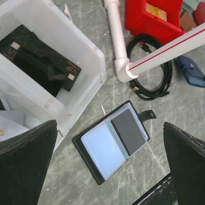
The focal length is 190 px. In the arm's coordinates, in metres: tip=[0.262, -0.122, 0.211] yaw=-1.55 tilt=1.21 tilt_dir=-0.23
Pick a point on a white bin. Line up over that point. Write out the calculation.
White bin: pixel (95, 81)
Where the gripper would land: (50, 137)
Offset right in the image ≈ 0.059 m
Offset up in the image ≈ 0.100 m
Image right, in the arm's axes = (cos(yaw), sin(yaw)) = (cos(-1.55), sin(-1.55)) = (0.021, -1.000)
Image up, in the arm's axes = (-sin(yaw), cos(yaw)) = (1.000, 0.021)
Move = offset right × image right + offset up × image up = 0.059 × (0.021, -1.000) + 0.100 × (1.000, 0.021) = (0.101, -0.057) m
Target = tip + move = (0.262, -0.122) + (0.101, -0.057) = (0.363, -0.179) m
Length of the move = √(0.101² + (-0.057)²) = 0.116 m
Lined up before the move (within 0.02 m)? 0.116 ≥ 0.02, so no
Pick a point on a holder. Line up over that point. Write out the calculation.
Holder: pixel (191, 71)
Where the gripper would land: (50, 137)
Offset right in the image ≈ 0.323 m
Offset up in the image ≈ 0.178 m
Image right, in the arm's axes = (cos(yaw), sin(yaw)) = (cos(-1.55), sin(-1.55)) = (0.021, -1.000)
Image up, in the arm's axes = (-sin(yaw), cos(yaw)) = (1.000, 0.021)
Move = offset right × image right + offset up × image up = 0.323 × (0.021, -1.000) + 0.178 × (1.000, 0.021) = (0.185, -0.319) m
Target = tip + move = (0.262, -0.122) + (0.185, -0.319) = (0.447, -0.441) m
Length of the move = √(0.185² + (-0.319)²) = 0.369 m
Lined up before the move (within 0.02 m)? 0.369 ≥ 0.02, so no
